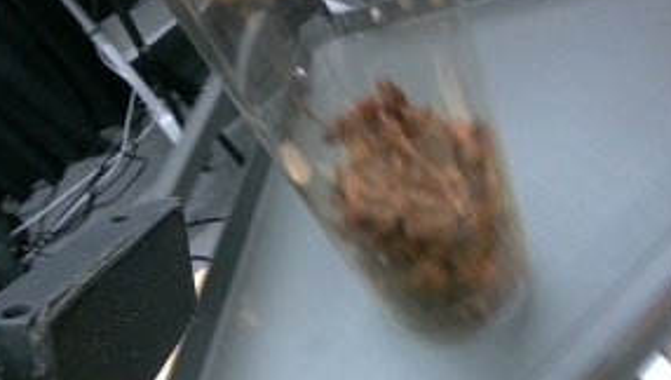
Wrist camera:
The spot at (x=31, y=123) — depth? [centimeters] About 218 centimeters from the camera.
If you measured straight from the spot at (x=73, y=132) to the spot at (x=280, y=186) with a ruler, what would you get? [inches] My estimate is 87 inches.
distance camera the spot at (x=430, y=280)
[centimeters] Looks like 17 centimeters.
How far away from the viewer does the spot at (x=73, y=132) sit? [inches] The depth is 88 inches.
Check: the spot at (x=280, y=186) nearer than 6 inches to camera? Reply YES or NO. NO
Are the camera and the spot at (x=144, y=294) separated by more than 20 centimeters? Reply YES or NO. NO
